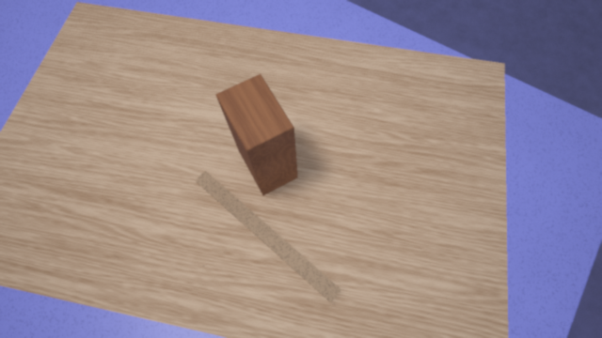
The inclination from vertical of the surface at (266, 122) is 90 deg.
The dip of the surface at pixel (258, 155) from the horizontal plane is 90 deg.
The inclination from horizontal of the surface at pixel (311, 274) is 0 deg.
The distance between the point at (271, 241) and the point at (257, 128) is 15 cm.
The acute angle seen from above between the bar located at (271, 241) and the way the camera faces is 46 deg.
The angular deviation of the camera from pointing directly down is 23 deg.
